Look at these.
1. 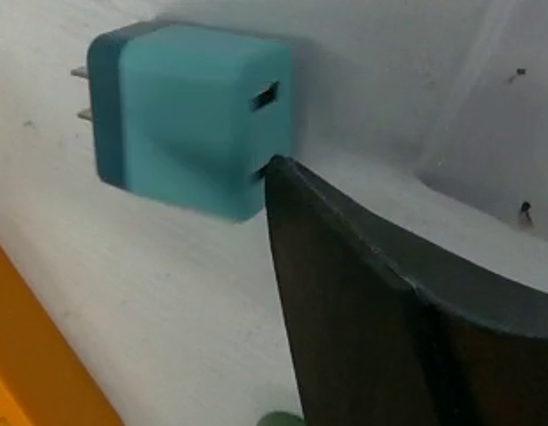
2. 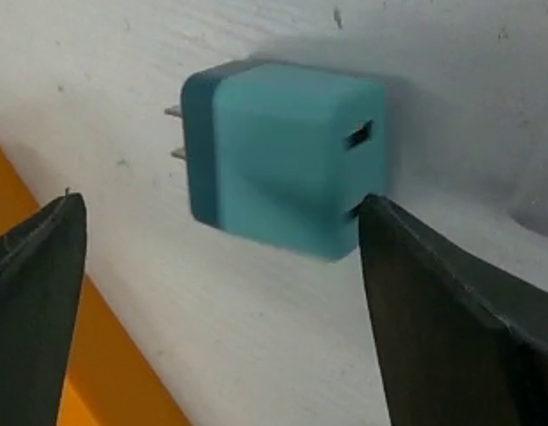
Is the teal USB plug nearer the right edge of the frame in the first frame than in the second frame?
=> no
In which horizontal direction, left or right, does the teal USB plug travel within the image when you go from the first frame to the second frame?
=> right
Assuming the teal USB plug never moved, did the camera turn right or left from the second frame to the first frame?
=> right
